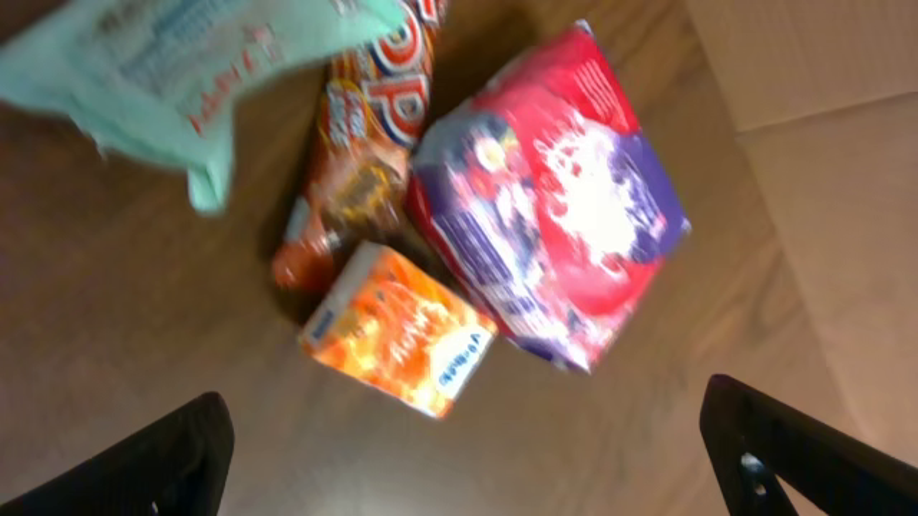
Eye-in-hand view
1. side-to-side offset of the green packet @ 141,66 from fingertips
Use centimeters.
10.6 centimeters to the left
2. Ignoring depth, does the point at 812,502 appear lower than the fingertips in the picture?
yes
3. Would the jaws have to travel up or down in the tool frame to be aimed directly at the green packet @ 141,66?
up
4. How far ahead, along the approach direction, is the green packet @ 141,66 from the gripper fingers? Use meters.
0.095 meters
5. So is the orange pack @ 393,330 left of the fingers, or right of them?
left
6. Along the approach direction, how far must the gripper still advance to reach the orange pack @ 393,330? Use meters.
0.095 meters
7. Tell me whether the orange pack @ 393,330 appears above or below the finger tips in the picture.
above
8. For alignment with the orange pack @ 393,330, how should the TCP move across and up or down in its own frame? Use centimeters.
2.6 centimeters to the left, 4.0 centimeters down
